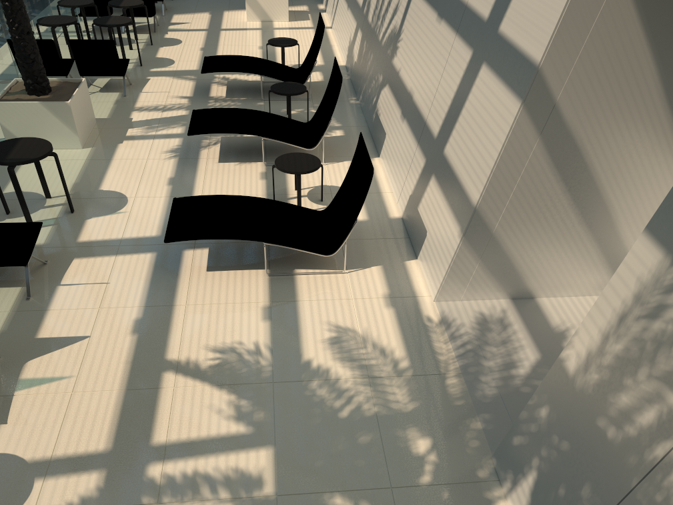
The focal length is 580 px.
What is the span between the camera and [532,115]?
4936mm

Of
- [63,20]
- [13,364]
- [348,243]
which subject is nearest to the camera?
[13,364]

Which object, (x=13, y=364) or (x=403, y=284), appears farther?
(x=403, y=284)

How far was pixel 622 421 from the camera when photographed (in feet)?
9.89

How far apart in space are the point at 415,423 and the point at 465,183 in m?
2.36

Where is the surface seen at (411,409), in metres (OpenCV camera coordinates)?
(0.61, 1.27, 4.60)

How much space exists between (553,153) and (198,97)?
7129 mm

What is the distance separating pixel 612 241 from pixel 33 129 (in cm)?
754

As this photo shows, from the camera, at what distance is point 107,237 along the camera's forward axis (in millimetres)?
6685

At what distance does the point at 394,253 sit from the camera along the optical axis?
659 cm

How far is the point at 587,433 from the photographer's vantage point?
10.7ft

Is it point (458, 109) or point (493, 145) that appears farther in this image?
point (458, 109)

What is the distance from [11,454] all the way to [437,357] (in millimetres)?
3508

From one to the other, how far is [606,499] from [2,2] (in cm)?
882

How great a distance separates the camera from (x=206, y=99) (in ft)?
34.6

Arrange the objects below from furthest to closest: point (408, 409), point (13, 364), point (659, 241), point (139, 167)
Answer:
point (139, 167) → point (13, 364) → point (408, 409) → point (659, 241)

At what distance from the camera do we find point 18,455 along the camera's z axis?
4.09 m

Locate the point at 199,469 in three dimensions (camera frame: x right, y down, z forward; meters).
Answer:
(-1.00, 1.56, 4.03)

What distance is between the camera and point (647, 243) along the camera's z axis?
10.4 ft

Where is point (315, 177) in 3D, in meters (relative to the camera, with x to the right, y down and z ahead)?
(-0.29, -0.99, 8.15)

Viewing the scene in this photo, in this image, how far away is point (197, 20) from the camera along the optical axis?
1501cm

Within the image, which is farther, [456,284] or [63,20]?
[63,20]

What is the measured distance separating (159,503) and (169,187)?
480cm
